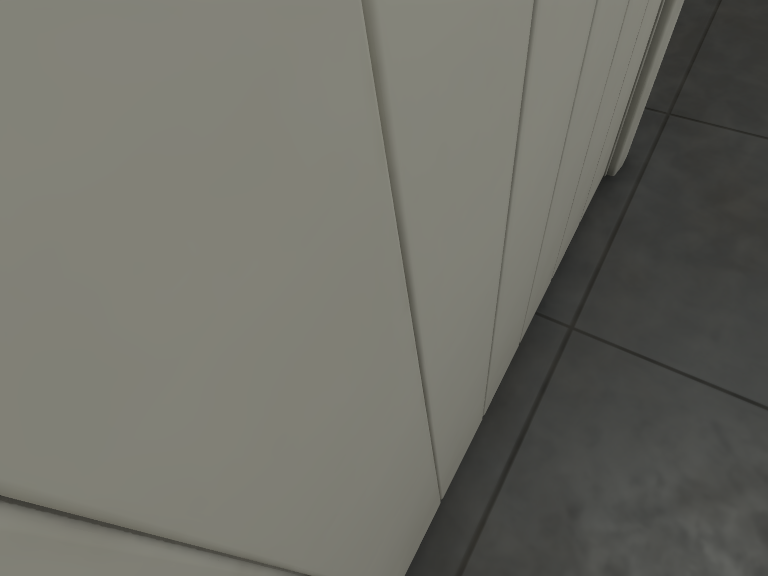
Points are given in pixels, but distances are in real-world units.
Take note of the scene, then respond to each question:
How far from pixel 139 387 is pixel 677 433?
589 mm

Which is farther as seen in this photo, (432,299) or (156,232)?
(432,299)

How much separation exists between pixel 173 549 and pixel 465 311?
0.626 feet

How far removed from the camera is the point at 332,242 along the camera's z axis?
0.120m

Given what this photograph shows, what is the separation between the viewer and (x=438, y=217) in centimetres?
17.9

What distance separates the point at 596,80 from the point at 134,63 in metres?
0.364

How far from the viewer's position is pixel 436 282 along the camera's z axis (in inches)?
8.17

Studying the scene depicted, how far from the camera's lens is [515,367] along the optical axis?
0.601 meters

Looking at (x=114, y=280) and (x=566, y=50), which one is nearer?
(x=114, y=280)

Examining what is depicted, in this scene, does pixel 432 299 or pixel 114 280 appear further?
pixel 432 299

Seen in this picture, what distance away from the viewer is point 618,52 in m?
0.398

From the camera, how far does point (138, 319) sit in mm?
78

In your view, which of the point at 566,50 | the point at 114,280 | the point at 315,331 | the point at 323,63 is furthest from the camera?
the point at 566,50

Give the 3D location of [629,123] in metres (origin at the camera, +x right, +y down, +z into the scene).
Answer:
(0.306, -0.205, 0.653)

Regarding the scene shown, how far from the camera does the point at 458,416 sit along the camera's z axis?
15.81 inches

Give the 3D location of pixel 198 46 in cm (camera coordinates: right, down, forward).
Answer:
(-2.4, -3.1, 6.8)

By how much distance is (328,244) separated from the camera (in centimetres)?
11.9

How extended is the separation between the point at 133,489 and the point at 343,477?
0.384 feet

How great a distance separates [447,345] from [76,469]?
20.7cm

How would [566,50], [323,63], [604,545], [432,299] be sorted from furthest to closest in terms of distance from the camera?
[604,545] > [566,50] > [432,299] > [323,63]

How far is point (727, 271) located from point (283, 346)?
67.6 cm

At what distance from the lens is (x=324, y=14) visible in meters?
0.088

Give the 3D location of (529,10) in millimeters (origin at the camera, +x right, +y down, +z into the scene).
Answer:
(50, -95, 179)
